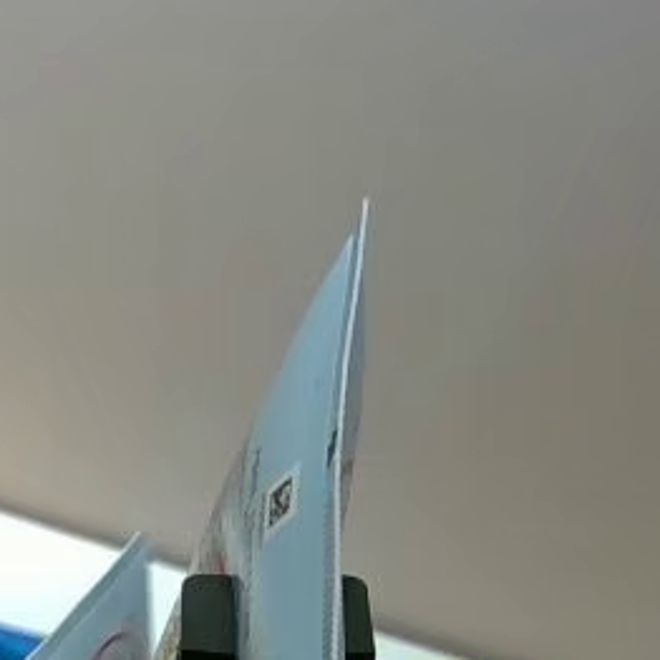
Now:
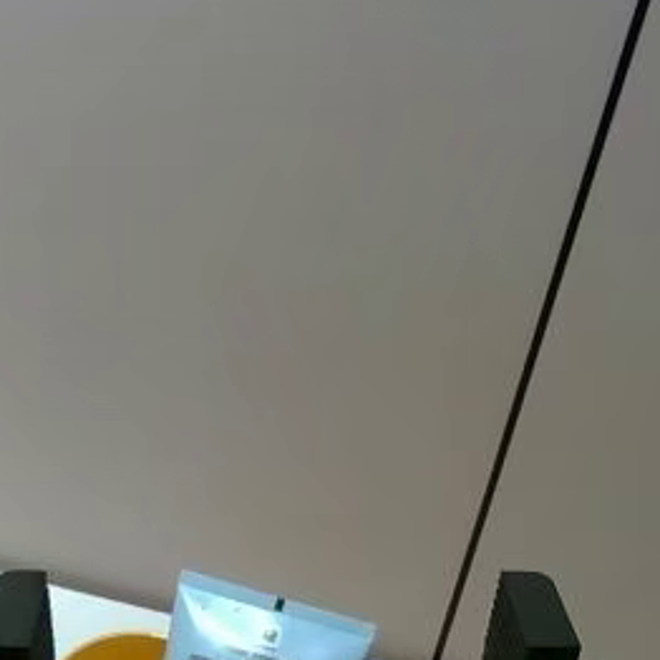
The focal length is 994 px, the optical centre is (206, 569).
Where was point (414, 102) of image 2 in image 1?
out of view
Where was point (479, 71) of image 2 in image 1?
out of view
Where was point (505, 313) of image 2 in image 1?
out of view
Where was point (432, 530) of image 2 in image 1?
out of view
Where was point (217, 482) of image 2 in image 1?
[487, 513]
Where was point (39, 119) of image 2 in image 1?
[360, 139]
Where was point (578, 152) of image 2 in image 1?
out of view
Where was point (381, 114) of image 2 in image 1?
out of view
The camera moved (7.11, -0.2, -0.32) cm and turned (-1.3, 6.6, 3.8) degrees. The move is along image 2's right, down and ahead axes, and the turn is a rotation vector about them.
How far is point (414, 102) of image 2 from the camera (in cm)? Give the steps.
In image 1: out of view, so can't triangulate
Depth by eye ≈ 35.7 cm
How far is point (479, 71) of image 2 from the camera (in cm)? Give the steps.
In image 1: out of view, so can't triangulate
Depth by eye ≈ 34.6 cm
